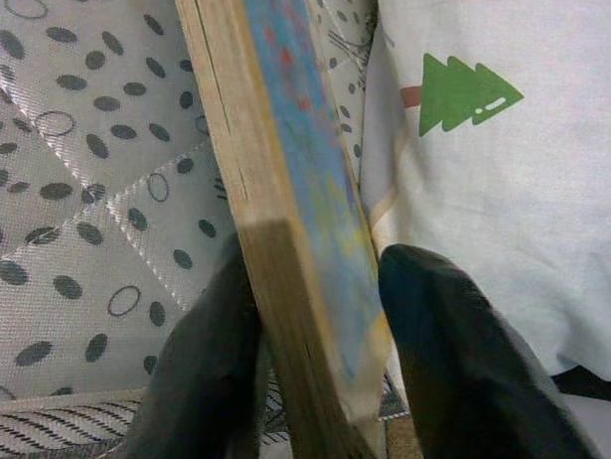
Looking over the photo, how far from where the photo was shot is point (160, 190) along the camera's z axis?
131mm

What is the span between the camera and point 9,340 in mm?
98

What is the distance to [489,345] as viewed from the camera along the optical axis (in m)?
0.06

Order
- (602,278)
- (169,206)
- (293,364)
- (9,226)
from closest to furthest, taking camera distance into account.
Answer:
(293,364), (9,226), (169,206), (602,278)

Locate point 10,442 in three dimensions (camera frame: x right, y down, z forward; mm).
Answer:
(-69, 50, 95)

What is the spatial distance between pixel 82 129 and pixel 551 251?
0.18 m

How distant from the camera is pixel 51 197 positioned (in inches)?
4.35

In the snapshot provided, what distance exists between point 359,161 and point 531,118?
86 millimetres

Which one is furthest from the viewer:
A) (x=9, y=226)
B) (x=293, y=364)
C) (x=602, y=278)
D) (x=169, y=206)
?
(x=602, y=278)

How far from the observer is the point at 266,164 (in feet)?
0.24

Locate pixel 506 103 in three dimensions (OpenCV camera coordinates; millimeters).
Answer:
(88, -55, 176)

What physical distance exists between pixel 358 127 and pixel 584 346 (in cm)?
15.4

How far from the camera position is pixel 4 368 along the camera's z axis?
3.79 inches

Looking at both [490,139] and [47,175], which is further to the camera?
[490,139]

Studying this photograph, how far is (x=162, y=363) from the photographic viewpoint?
0.06 metres

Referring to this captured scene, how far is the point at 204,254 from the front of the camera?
0.14 metres

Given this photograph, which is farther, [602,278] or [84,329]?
[602,278]

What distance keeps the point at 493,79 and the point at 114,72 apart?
0.15 metres

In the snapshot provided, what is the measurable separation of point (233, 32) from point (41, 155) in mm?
72

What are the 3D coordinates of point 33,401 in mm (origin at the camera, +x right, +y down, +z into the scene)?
(-67, 42, 99)

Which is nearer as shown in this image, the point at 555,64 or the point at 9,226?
the point at 9,226

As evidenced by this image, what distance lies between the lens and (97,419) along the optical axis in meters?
0.11

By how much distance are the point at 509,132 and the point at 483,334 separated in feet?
0.46
